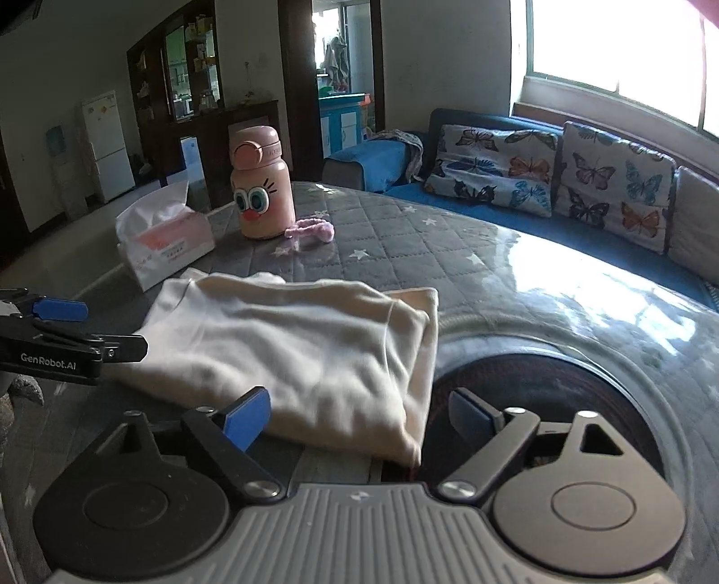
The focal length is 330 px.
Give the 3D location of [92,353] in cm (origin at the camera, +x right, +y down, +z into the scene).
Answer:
(-15.4, 2.4, 14.6)

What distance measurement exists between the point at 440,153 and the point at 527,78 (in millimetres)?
1095

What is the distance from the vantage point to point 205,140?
2.507m

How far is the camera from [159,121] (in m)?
3.328

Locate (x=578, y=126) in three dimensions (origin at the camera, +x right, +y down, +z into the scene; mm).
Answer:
(1041, -881, 1146)

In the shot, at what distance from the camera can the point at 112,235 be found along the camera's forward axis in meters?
2.469

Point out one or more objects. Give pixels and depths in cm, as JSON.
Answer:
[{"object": "garment", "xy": [292, 346], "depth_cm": 24.8}, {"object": "round dark inset", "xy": [539, 395], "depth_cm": 22.5}]

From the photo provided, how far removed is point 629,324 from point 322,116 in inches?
126.21

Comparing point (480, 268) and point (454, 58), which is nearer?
point (480, 268)

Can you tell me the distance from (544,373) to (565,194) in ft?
4.752

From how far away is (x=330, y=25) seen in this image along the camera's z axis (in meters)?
2.874

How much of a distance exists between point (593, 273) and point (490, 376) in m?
0.243

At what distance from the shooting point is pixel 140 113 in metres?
3.257

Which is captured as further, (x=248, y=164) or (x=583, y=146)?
(x=583, y=146)

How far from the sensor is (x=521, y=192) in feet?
4.238

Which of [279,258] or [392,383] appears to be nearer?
[392,383]

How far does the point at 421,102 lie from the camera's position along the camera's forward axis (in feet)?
5.485

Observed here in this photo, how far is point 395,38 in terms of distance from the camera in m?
1.499
